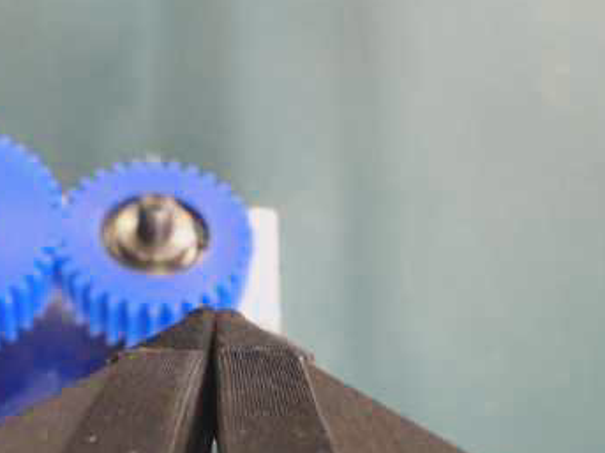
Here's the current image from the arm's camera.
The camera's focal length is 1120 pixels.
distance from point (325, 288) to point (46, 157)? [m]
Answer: I get 0.124 m.
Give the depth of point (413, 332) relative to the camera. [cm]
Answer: Roughly 41.5 cm from the viewpoint.
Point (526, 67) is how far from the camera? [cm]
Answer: 52.4 cm from the camera.
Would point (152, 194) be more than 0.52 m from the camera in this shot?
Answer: no
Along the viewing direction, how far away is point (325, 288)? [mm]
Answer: Close to 423 mm.
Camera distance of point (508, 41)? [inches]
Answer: Roughly 21.0 in from the viewpoint.
